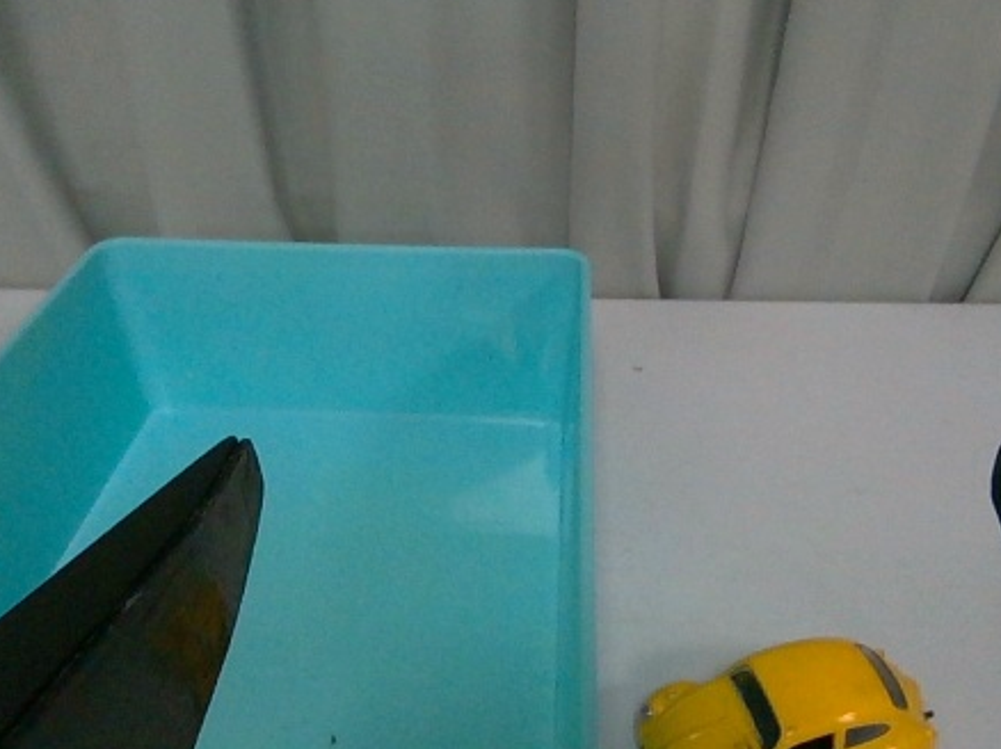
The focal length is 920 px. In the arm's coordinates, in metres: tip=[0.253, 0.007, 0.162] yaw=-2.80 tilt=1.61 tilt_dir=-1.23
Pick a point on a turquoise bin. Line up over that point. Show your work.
Turquoise bin: at (403, 622)
Where the gripper would land: below the picture
Error right in the picture: about -0.056 m
Error up in the picture: about 0.182 m
Picture right, in the arm's axes = (cos(yaw), sin(yaw)) = (cos(-2.80), sin(-2.80)) = (-0.942, -0.335)
Picture up, in the arm's axes = (-sin(yaw), cos(yaw)) = (0.335, -0.942)
Move = error right * picture right + error up * picture up = -0.056 * (-0.942, -0.335) + 0.182 * (0.335, -0.942) = (0.114, -0.153) m
New position = tip + move = (0.253, 0.007) + (0.114, -0.153) = (0.367, -0.146) m
Distance to move = sqrt(0.114^2 + (-0.153)^2) = 0.191 m
Lined up already (within 0.02 m)? 0.191 >= 0.02, so no
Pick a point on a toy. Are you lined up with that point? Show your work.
Toy: at (814, 713)
Where the gripper would land: below the picture
Error right in the picture: about 0.089 m
Error up in the picture: about 0.113 m
Picture right, in the arm's axes = (cos(yaw), sin(yaw)) = (cos(-2.80), sin(-2.80)) = (-0.942, -0.335)
Picture up, in the arm's axes = (-sin(yaw), cos(yaw)) = (0.335, -0.942)
Move = error right * picture right + error up * picture up = 0.089 * (-0.942, -0.335) + 0.113 * (0.335, -0.942) = (-0.046, -0.136) m
New position = tip + move = (0.253, 0.007) + (-0.046, -0.136) = (0.207, -0.129) m
Distance to move = sqrt((-0.046)^2 + (-0.136)^2) = 0.144 m
Lined up (within 0.02 m)? 0.144 >= 0.02, so no
